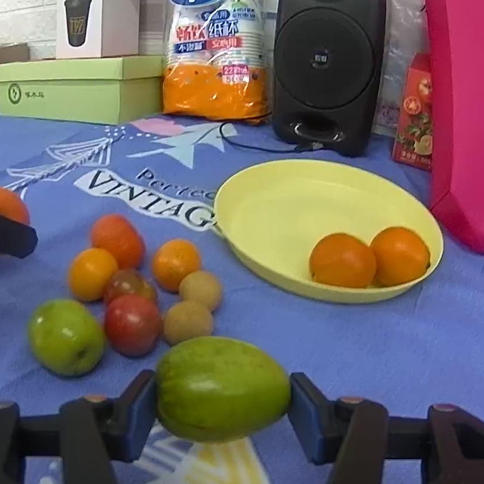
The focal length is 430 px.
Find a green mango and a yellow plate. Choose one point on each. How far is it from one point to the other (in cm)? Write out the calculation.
Green mango: pixel (221, 388), depth: about 11.8 cm
Yellow plate: pixel (273, 195), depth: about 37.3 cm
Offset across the image: about 11.3 cm
Depth offset = 37.3 - 11.8 = 25.5 cm
Distance = sqrt(offset across the image^2 + depth offset^2) = sqrt(11.3^2 + 25.5^2) = 27.9 cm
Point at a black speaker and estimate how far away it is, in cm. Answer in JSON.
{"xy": [325, 57], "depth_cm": 41.9}
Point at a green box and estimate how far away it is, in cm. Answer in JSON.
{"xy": [78, 86], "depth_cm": 53.1}
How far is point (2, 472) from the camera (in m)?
0.06
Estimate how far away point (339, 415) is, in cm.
9.6
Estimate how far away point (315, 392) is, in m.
0.12
